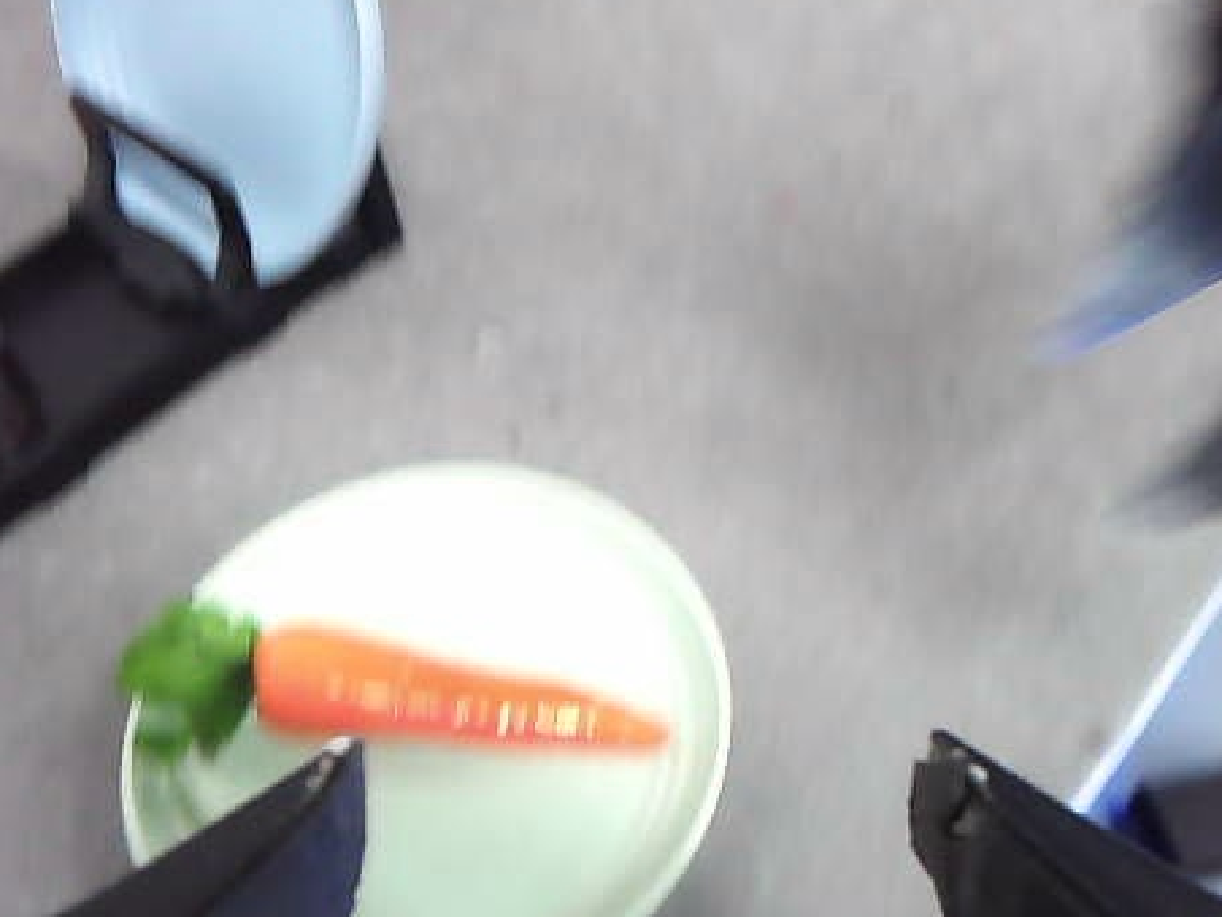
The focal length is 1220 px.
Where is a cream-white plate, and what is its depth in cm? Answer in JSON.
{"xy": [512, 866], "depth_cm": 40.6}
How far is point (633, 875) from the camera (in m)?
0.40
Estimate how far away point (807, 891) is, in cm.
39.9
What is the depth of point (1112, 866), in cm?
9.9
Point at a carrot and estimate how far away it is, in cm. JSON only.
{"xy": [328, 683], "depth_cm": 42.5}
